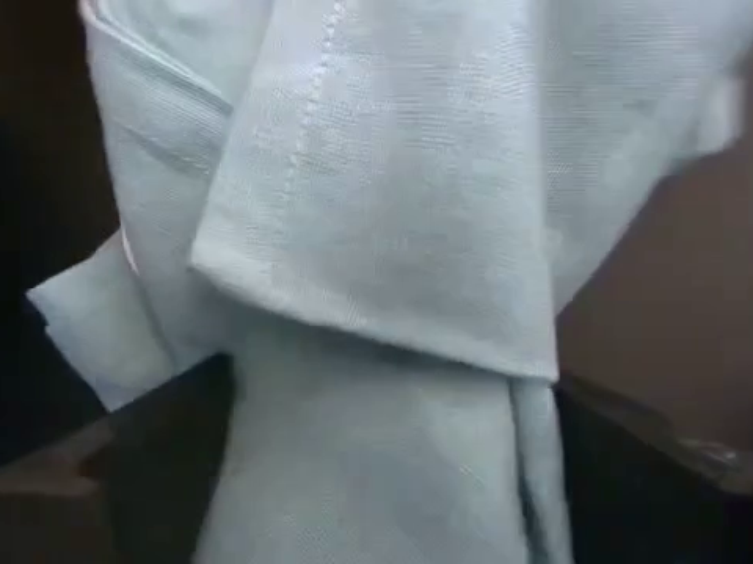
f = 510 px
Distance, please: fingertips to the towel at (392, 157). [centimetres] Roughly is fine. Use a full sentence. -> From the end effector fingertips to the towel at (392, 157) it is 5 centimetres.
